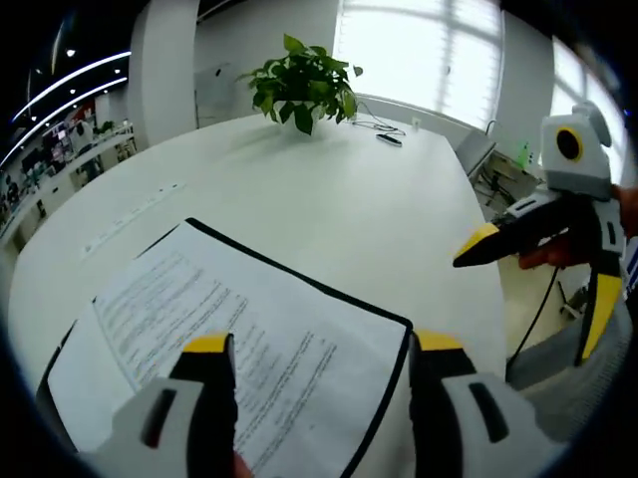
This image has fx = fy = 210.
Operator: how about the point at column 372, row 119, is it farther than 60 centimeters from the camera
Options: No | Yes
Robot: Yes
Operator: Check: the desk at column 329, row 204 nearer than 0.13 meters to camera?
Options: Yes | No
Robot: No
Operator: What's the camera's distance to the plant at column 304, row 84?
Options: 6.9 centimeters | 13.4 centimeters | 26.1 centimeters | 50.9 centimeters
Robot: 50.9 centimeters
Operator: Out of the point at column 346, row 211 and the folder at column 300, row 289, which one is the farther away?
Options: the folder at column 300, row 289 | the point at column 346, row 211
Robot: the point at column 346, row 211
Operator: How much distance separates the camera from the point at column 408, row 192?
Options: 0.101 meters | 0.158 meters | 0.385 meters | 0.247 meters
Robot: 0.385 meters
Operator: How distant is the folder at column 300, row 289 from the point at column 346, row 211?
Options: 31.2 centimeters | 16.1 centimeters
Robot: 16.1 centimeters
